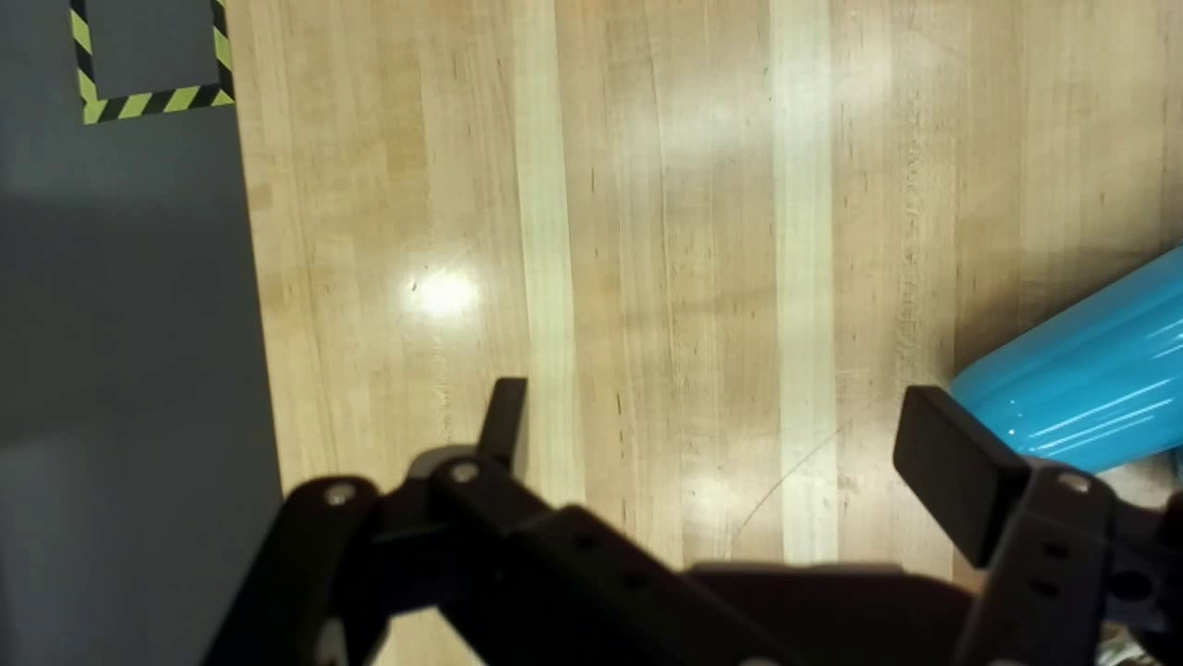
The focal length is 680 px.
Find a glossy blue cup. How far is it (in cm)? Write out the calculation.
Location: (1074, 391)
Endpoints: (1063, 313), (1144, 456)
Size in the image = √((1144 - 1063)² + (456 - 313)²) = 164 px
Real size ≈ 5.9 cm
Depth = focal length × real size / size in the image = 680 × 5.9 / 164 = 24.5 cm
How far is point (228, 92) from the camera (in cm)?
158.0
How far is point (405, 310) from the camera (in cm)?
39.7
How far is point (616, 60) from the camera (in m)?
0.34
